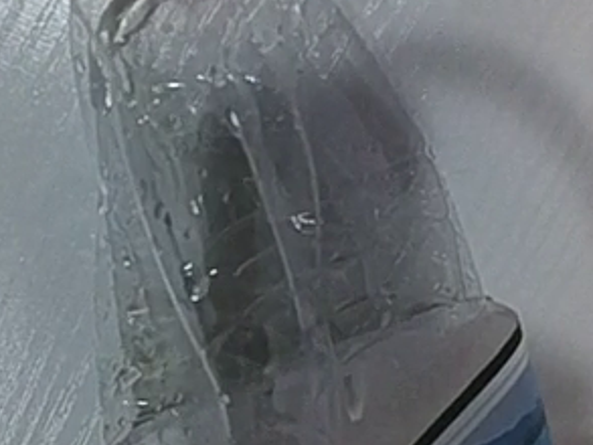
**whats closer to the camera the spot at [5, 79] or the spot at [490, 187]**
The spot at [5, 79]

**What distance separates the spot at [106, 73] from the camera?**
~11.1 cm

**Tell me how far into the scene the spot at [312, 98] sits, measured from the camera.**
~11.6 cm

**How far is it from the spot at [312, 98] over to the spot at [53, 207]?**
~5.0 cm

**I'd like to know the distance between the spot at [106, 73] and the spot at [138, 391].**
~5.8 cm

